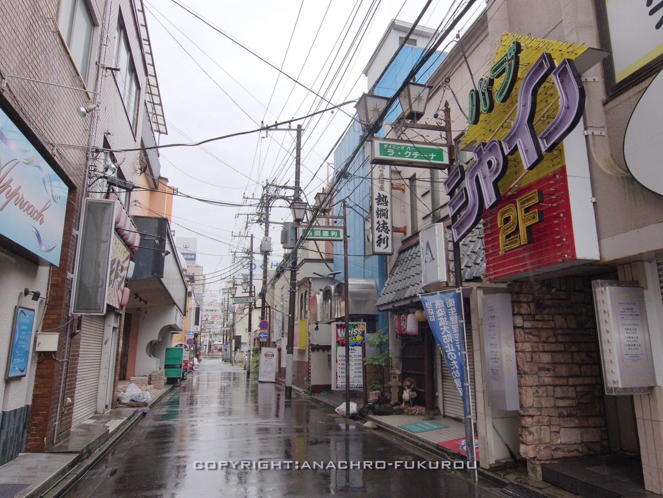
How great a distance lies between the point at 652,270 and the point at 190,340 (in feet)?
130

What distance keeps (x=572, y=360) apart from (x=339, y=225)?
18.5 meters

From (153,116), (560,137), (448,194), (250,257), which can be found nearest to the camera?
(560,137)

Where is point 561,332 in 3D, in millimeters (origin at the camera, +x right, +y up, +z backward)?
(3947, -1431, -7901)

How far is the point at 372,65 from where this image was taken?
813 inches

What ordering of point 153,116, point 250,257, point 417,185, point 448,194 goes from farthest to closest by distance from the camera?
1. point 250,257
2. point 153,116
3. point 417,185
4. point 448,194

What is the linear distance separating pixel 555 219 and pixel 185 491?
673 cm

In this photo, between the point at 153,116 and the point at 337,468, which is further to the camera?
the point at 153,116

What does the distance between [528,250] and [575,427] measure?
3.09 m

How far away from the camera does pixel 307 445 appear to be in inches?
406

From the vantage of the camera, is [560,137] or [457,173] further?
[457,173]

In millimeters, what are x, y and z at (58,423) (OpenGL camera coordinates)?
(-5122, -3269, -8730)

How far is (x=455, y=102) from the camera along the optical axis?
41.4ft

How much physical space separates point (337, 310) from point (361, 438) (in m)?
8.25

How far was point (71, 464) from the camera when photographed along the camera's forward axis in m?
7.61

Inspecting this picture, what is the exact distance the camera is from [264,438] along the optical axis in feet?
36.4

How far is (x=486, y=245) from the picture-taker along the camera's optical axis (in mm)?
8290

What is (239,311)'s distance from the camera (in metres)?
72.8

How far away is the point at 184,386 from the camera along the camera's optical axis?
93.2 feet

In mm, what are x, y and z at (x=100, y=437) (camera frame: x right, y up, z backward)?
(-4850, -3951, -9735)

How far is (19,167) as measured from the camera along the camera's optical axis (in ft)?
21.1

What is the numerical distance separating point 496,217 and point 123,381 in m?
20.1

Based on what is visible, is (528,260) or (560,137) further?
(528,260)
